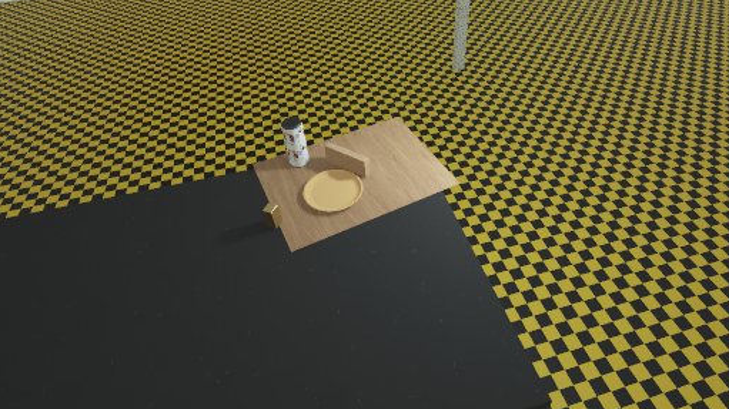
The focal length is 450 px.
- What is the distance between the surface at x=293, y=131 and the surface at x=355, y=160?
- 17.2 cm
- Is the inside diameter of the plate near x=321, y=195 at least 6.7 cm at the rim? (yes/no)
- yes
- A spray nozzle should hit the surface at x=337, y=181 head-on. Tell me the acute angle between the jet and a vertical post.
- 2°
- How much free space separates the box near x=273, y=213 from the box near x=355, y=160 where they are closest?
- 22.2 cm
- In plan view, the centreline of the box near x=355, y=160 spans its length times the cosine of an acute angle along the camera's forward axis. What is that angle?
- 50°
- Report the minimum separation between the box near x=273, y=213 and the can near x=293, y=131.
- 17.9 cm
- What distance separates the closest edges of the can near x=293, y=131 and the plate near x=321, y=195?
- 5.9 cm
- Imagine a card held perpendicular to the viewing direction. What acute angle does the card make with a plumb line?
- 46°
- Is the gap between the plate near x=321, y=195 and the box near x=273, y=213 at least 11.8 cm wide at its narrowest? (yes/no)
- no
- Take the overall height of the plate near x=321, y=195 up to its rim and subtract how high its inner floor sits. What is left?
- 0.9 cm
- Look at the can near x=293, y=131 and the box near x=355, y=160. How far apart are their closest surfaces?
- 4.7 cm
